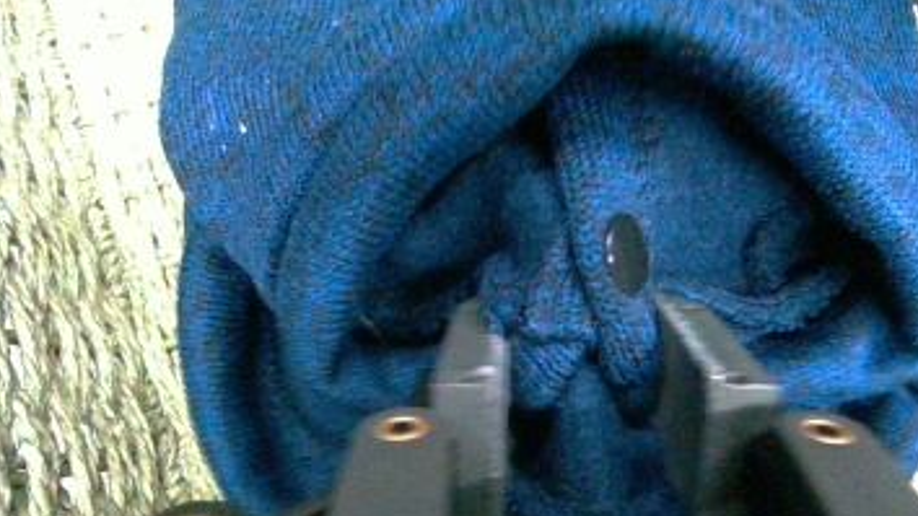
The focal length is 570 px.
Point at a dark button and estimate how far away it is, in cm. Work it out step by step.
Pixel: (626, 252)
Opposite edges: (626, 216), (626, 294)
Size in pixels = 294 − 216 = 78 px
Physical size ≈ 1.3 cm
Depth = focal length × physical size / size in pixels = 570 × 1.3 / 78 = 9.5 cm
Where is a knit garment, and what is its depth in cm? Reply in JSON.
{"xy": [372, 149], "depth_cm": 8.3}
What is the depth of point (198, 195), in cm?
9.5
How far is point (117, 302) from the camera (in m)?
0.165
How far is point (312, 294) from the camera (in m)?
0.089
